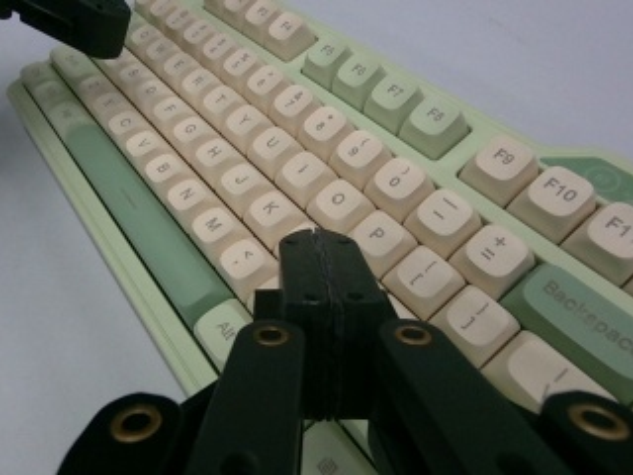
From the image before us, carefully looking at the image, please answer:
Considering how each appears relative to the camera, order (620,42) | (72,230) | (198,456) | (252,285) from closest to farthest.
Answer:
1. (198,456)
2. (252,285)
3. (72,230)
4. (620,42)

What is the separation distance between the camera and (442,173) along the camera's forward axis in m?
0.153

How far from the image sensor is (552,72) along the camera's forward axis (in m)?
0.215

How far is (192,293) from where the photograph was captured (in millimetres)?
138

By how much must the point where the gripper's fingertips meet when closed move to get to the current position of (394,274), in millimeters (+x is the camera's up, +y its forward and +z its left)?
(-5, 21, -25)

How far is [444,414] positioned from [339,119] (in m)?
0.129

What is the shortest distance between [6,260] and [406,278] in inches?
7.07

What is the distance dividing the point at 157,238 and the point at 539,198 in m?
0.126

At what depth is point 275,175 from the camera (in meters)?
0.163

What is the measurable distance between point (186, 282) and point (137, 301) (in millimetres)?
21

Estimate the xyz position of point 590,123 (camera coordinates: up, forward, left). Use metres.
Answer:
(0.049, 0.195, -0.117)

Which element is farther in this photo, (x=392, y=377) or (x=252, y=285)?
(x=252, y=285)

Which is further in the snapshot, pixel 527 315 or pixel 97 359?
pixel 97 359

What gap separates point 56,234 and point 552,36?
26.5cm

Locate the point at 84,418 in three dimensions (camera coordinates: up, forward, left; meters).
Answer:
(-0.065, 0.146, 0.083)

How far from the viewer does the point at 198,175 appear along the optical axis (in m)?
0.171

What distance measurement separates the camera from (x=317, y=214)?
150mm

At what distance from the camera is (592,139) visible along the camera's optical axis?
0.191 meters

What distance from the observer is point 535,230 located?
13.8 cm

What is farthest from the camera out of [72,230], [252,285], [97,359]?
[72,230]

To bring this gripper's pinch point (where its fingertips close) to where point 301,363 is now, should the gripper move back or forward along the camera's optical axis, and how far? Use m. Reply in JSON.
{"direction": "back", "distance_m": 0.049}

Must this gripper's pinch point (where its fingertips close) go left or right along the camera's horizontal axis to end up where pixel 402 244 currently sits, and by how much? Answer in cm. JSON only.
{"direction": "right", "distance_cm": 2.8}

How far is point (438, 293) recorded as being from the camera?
0.419 feet

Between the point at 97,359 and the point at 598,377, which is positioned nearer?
the point at 598,377

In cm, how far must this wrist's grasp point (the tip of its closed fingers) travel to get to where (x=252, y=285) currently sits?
3.2

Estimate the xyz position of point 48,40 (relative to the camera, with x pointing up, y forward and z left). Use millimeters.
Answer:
(140, 287, 190)

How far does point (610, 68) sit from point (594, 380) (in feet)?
0.543
